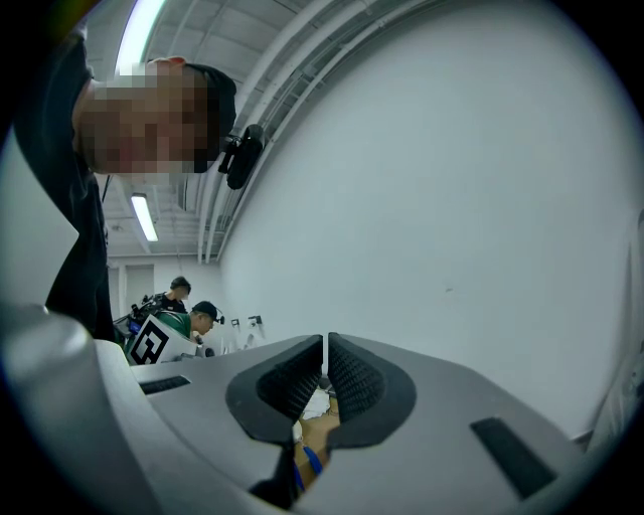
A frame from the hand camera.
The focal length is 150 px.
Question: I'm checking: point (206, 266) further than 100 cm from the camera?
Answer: yes

